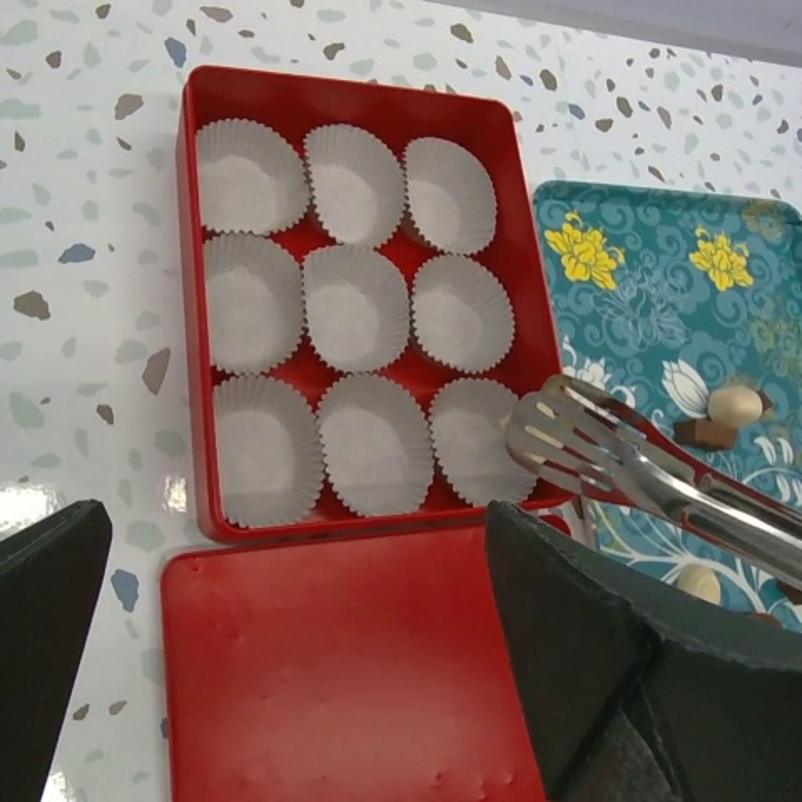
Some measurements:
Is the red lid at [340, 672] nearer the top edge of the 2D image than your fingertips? nope
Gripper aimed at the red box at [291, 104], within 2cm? nope
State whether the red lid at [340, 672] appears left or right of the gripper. right
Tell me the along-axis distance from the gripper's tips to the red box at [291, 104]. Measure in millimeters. about 305mm
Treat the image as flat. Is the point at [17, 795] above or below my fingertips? below
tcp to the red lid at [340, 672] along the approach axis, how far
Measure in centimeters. about 4.6cm
